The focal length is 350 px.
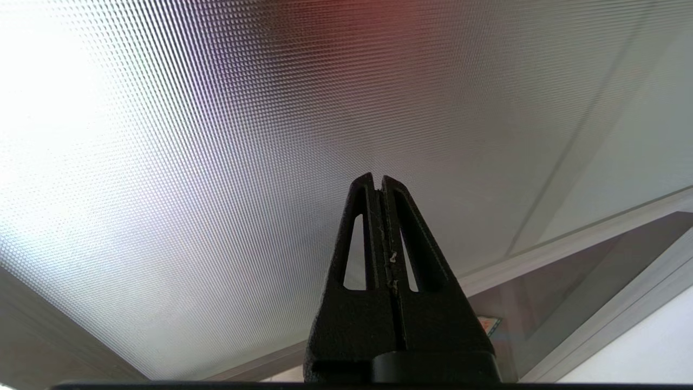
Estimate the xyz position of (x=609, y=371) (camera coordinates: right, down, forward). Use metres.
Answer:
(0.485, 0.326, 0.636)

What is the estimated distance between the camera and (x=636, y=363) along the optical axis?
573 mm

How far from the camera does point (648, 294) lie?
0.502 m

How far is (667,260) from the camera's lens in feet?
1.464

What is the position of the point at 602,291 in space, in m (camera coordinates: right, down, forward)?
(0.384, 0.145, 0.517)

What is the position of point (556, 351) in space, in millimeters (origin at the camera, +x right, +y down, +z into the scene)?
(419, 313, 689)

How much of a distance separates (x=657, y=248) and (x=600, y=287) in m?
0.104

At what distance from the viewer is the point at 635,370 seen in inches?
22.75

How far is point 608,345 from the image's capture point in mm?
632

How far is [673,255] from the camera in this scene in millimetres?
438

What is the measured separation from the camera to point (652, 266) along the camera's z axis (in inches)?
18.10

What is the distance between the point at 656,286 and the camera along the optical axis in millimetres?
485

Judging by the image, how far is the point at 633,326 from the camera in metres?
0.567
